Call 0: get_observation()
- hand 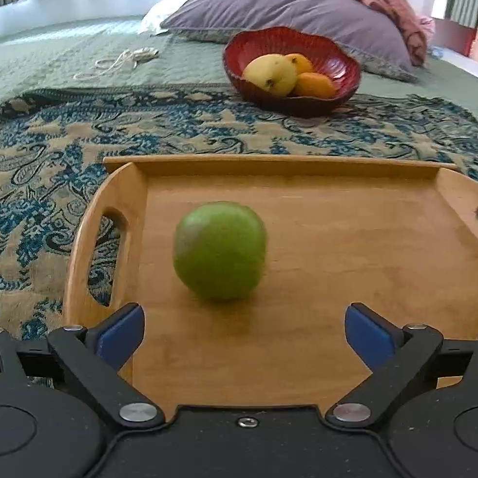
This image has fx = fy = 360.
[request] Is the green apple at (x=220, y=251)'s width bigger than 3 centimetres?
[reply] yes
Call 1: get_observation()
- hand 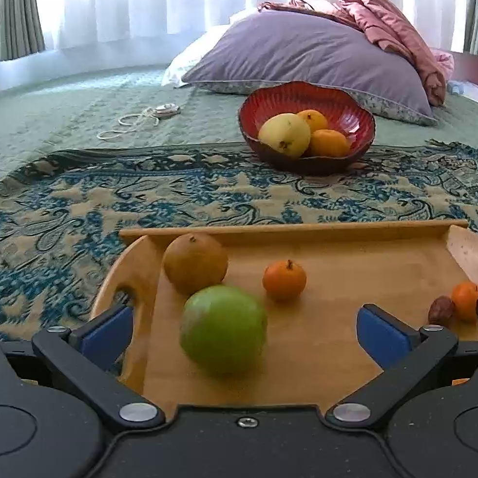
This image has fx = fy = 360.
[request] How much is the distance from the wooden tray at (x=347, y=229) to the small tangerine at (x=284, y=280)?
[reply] They're about 10.8 centimetres apart.
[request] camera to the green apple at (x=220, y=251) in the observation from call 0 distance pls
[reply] I'd say 19.2 centimetres.
